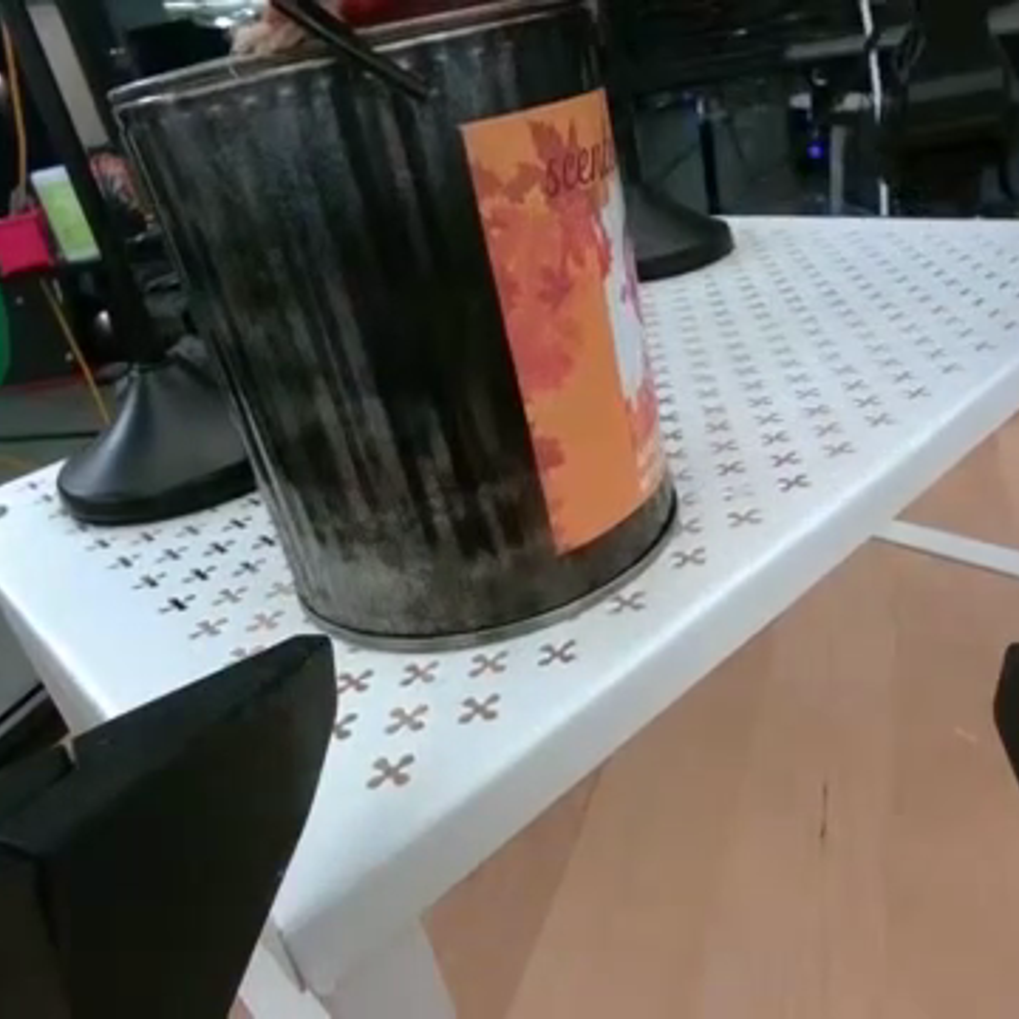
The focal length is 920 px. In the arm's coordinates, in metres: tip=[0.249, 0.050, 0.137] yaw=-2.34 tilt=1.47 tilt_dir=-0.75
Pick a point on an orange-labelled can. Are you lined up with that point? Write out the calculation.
Orange-labelled can: at (442, 312)
Spot straight below the gripper: below the picture
Offset right in the picture ≈ -0.023 m
Offset up in the picture ≈ 0.036 m
Picture right, in the arm's axes = (cos(yaw), sin(yaw)) = (cos(-2.34), sin(-2.34)) = (-0.696, -0.718)
Picture up, in the arm's axes = (-sin(yaw), cos(yaw)) = (0.718, -0.696)
Move = offset right * picture right + offset up * picture up = -0.023 * (-0.696, -0.718) + 0.036 * (0.718, -0.696) = (0.042, -0.009) m
Target = tip + move = (0.249, 0.050) + (0.042, -0.009) = (0.291, 0.041) m
Length of the move = sqrt(0.042^2 + (-0.009)^2) = 0.043 m
Lined up (within 0.02 m)? 0.043 >= 0.02, so no
